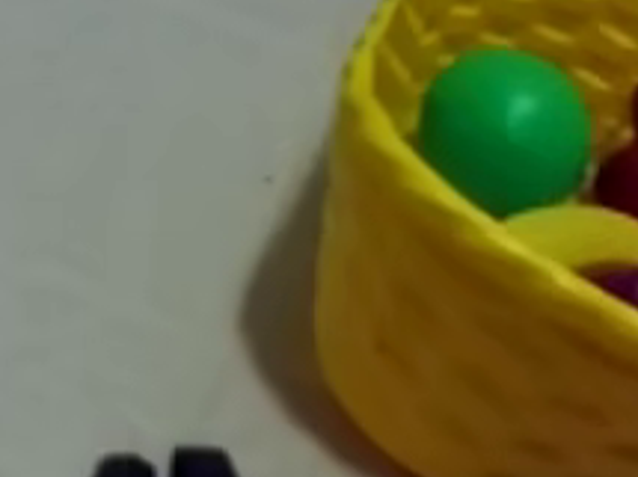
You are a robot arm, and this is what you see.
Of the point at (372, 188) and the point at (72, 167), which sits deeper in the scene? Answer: Between the point at (372, 188) and the point at (72, 167), the more distant from the lens is the point at (72, 167).
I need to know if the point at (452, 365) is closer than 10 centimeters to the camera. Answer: No.
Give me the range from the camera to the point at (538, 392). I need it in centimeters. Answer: The distance from the camera to the point at (538, 392) is 28.9 centimeters.
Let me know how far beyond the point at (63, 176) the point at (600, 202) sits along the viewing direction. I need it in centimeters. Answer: Along the viewing axis, the point at (600, 202) lies beyond the point at (63, 176) by 5.7 centimeters.
